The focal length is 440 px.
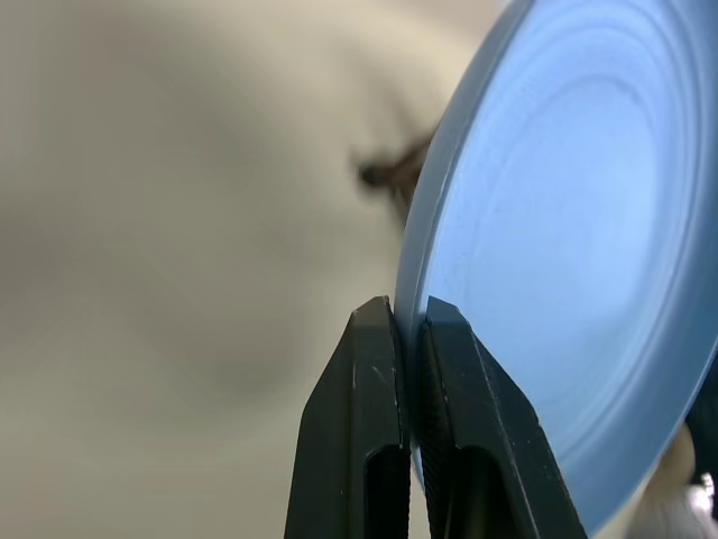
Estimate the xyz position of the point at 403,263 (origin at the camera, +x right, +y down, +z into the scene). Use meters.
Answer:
(0.009, -0.002, 0.086)

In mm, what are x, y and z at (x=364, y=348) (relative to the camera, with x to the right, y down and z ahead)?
(1, 12, 76)

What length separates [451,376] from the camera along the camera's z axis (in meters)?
0.069

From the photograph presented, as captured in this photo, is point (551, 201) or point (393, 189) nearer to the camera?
point (551, 201)

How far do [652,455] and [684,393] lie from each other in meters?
0.032

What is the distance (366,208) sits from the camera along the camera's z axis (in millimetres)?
317

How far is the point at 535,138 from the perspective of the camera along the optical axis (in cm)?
12.1

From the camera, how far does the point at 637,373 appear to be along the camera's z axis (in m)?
0.194

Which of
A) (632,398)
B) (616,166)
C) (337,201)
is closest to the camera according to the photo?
(616,166)

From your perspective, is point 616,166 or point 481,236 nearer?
point 481,236

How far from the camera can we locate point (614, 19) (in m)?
0.122

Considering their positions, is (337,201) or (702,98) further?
(337,201)

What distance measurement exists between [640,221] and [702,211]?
4.5 cm

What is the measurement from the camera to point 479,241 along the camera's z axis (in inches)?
4.65

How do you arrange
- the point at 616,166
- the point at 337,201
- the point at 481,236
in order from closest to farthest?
the point at 481,236, the point at 616,166, the point at 337,201

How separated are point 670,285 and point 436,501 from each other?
0.186m

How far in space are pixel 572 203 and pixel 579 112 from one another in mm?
27

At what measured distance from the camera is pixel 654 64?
0.468ft

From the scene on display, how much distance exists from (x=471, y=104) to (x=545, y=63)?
0.159 feet

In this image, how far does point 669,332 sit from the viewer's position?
19.9cm

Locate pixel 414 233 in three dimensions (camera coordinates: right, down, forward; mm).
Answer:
(11, -8, 83)

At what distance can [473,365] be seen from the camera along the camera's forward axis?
0.234ft
